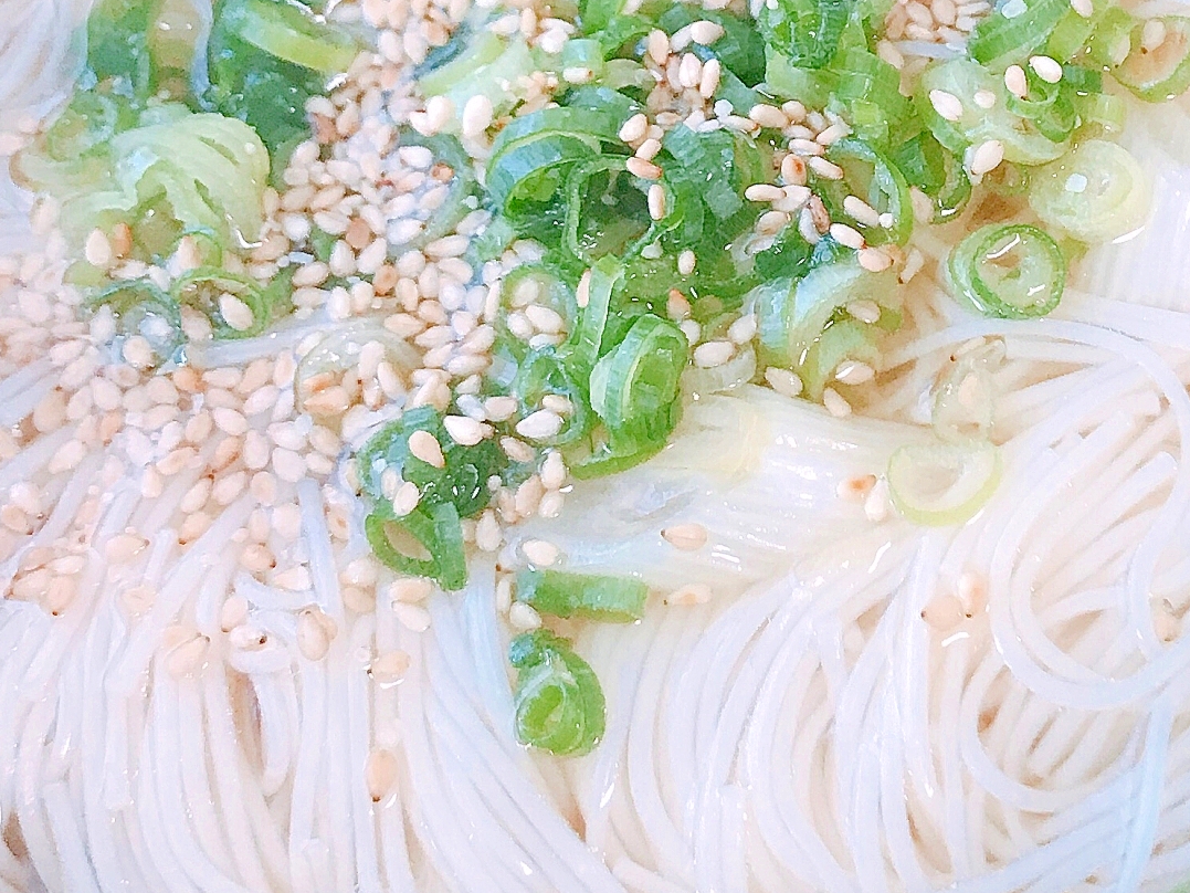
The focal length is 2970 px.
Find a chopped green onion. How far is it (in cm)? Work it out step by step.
Pixel: (195, 175)
Edge pixels: (115, 142), (259, 201)
Size in pixels = √((259 − 115)² + (201 − 142)²) = 156 px
Physical size ≈ 1.4 cm
Distance = focal length × physical size ÷ size in pixels = 2970 × 1.4 ÷ 156 = 26.7 cm
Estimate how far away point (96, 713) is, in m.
0.252
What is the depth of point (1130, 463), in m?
0.260
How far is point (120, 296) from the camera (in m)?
0.267
